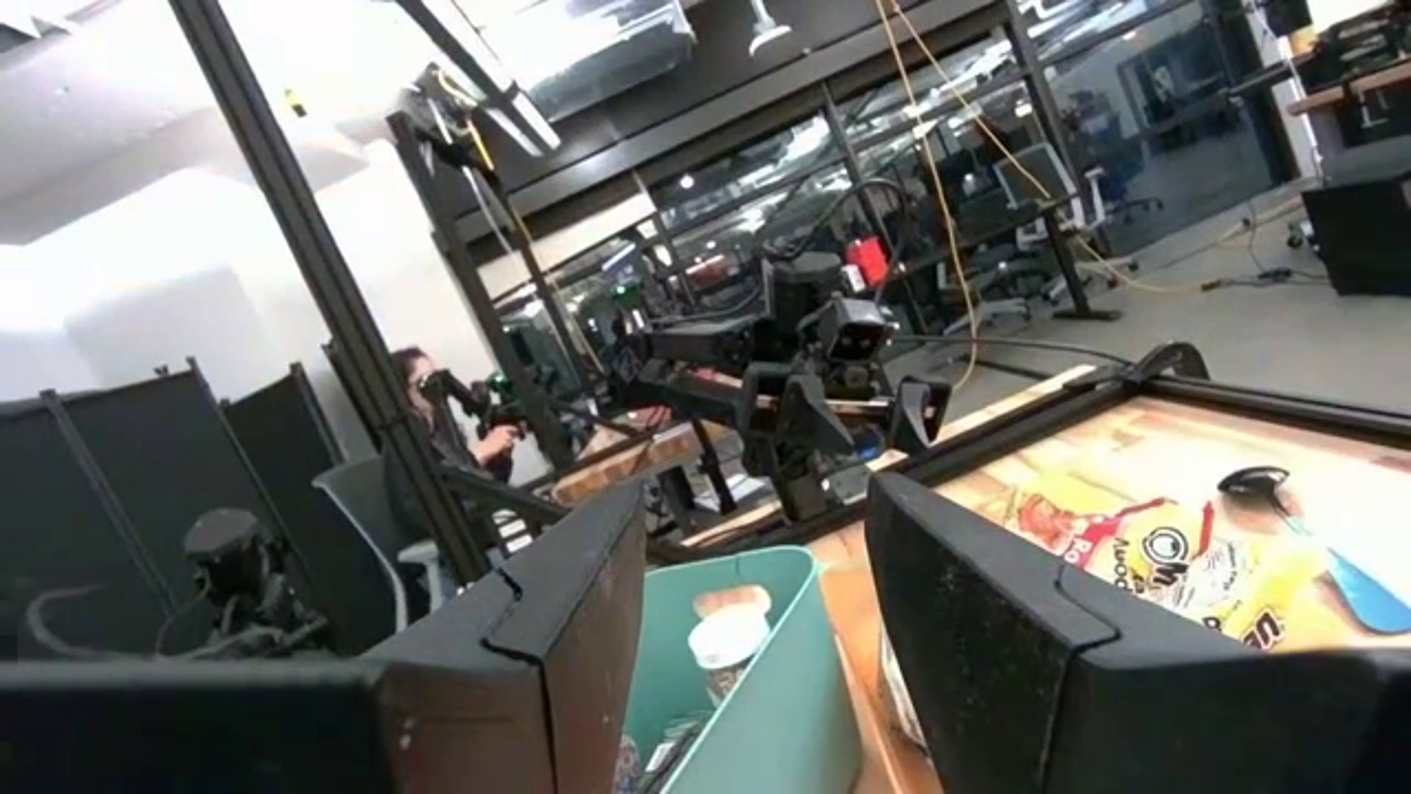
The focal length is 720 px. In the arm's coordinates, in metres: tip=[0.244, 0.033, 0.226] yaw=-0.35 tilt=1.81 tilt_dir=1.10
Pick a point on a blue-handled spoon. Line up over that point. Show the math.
Blue-handled spoon: pixel (1379, 609)
Where the gripper would land: below the picture
Offset right in the picture ~ 0.246 m
Offset up in the picture ~ 0.239 m
Picture right, in the arm's axes = (cos(yaw), sin(yaw)) = (cos(-0.35), sin(-0.35)) = (0.939, -0.343)
Picture up, in the arm's axes = (-sin(yaw), cos(yaw)) = (0.343, 0.939)
Move = offset right * picture right + offset up * picture up = 0.246 * (0.939, -0.343) + 0.239 * (0.343, 0.939) = (0.313, 0.140) m
Goal = tip + move = (0.244, 0.033) + (0.313, 0.140) = (0.557, 0.173) m
Length of the move = sqrt(0.313**2 + 0.140**2) = 0.343 m
Lined up already (within 0.02 m)? 0.343 >= 0.02, so no
